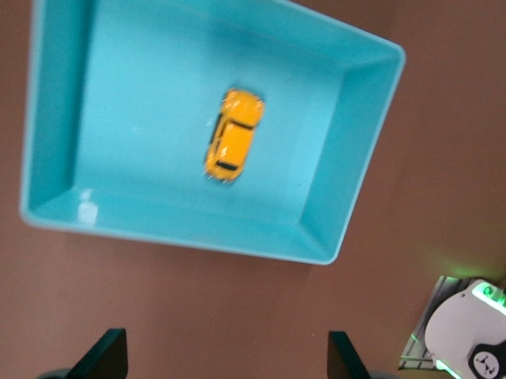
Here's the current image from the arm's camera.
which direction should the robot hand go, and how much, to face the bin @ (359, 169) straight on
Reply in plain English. The in-plane displacement between the gripper axis and the bin amounts to 0.130 meters to the right and 0.083 meters up.
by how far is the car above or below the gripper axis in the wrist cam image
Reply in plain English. From the hand camera's perspective, the car is offset from the gripper centerline by 0.122 meters up.
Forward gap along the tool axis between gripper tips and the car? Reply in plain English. Along where the gripper points, the separation between its tips and the car is 0.241 meters.
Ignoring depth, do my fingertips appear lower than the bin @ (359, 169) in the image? Yes.
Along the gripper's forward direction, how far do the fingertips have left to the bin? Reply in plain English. The bin lies ahead of the gripper tips, along the gripper axis, by 0.227 meters.
